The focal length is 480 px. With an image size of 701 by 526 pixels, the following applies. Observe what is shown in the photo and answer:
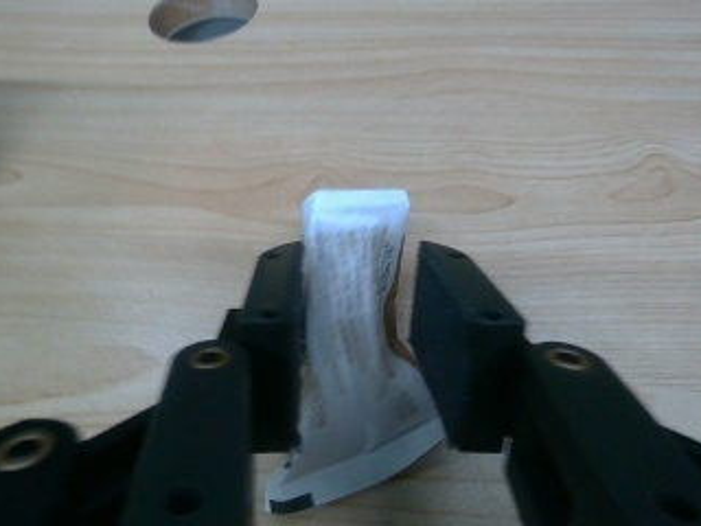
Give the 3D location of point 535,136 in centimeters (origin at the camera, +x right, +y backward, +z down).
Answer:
(6.0, -16.1, -4.1)

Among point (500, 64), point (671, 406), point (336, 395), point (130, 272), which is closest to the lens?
point (336, 395)

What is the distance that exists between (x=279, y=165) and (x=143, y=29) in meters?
0.11

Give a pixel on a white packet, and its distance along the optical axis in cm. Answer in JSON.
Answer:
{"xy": [353, 329], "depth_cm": 9.3}

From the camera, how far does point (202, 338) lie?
0.403 ft

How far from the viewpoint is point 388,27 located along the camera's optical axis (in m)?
0.20

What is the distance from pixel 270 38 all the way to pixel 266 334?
16.4cm

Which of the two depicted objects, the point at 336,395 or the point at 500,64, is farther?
the point at 500,64

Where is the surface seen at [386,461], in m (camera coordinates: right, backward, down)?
(0.007, -0.100, 0.041)

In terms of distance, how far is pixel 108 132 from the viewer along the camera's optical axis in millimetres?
168

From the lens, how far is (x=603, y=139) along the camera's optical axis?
6.31 inches

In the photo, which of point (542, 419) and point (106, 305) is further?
point (106, 305)

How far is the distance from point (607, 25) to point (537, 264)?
12.2 centimetres

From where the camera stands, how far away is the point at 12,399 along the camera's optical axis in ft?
0.37

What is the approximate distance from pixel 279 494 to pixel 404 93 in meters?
0.14

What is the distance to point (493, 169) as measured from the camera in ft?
0.50

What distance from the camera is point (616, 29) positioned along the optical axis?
192 millimetres

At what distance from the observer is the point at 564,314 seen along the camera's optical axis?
126 mm
